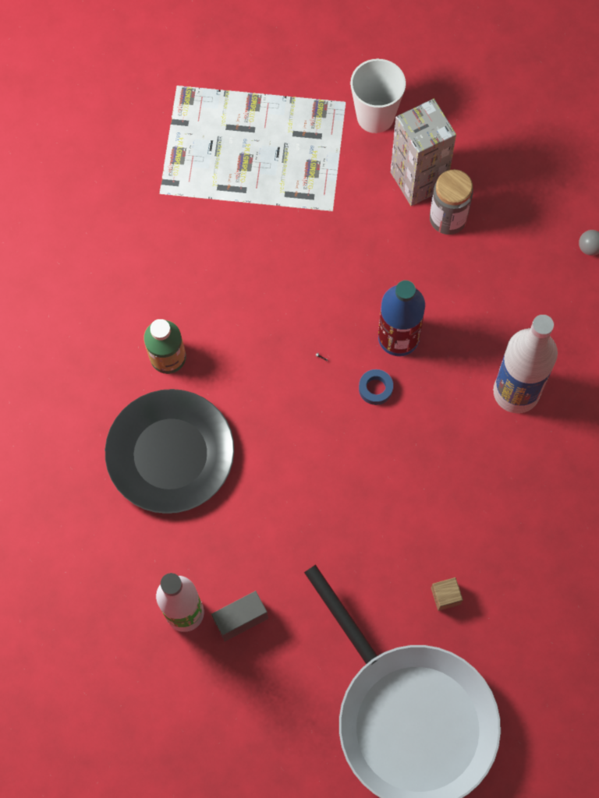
Tell me the distance from the viewpoint to the ball at (590, 242). Use feet.
=> 8.1 feet
Could you estimate how far the box at (421, 150) is from the camera? Use feet.
=> 7.7 feet
What depth would a depth sensor at the camera report for the bottle at (401, 319)? Use feet.
=> 7.6 feet
Estimate how far the plate at (169, 450) lies from the spot at (327, 465) in the physical scene. Use feet.
=> 0.8 feet
What depth does the camera see the spot at (535, 624) at? Use feet.
=> 7.6 feet
Compute the depth of the plate at (169, 450) in camera coordinates. Use feet.
=> 7.9 feet
Depth to the spot at (119, 477), please. Use feet.
=> 7.8 feet
